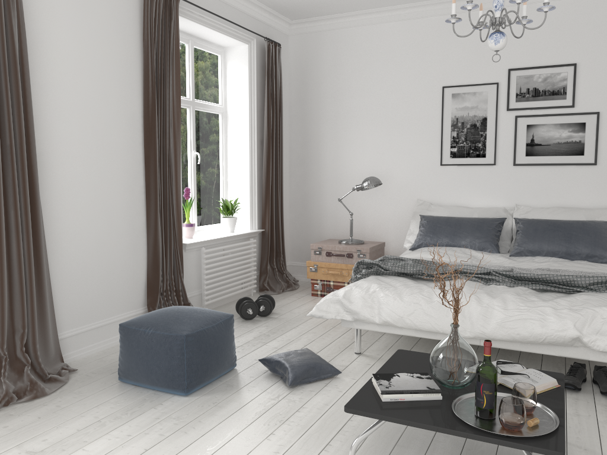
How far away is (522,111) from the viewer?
16.8 feet

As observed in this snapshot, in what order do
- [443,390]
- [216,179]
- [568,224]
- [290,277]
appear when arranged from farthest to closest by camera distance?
[290,277] → [216,179] → [568,224] → [443,390]

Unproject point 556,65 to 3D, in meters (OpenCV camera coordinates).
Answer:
(2.38, -1.52, 4.94)

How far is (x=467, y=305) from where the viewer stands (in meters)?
3.26

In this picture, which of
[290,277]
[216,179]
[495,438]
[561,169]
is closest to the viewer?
[495,438]

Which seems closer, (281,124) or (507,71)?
(507,71)

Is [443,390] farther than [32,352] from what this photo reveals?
No

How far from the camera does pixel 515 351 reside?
12.4 ft

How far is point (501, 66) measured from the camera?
203 inches

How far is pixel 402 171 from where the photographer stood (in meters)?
5.69

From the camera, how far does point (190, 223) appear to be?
16.0 ft

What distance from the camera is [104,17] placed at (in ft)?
12.2

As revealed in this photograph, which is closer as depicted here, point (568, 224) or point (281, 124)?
point (568, 224)

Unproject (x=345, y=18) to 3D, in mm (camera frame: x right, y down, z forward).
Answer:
(466, -2306, 5786)

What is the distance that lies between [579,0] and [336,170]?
2.85 m

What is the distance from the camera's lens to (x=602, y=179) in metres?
4.87

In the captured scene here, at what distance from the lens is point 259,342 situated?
3970 mm

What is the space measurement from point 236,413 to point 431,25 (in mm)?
4384

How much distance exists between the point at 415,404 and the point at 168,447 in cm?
116

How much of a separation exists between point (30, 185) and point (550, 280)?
3.29m

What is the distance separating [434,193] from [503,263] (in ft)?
4.42

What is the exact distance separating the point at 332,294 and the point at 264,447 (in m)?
1.38

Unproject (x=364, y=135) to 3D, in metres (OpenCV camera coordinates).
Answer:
(0.68, -1.03, 5.85)
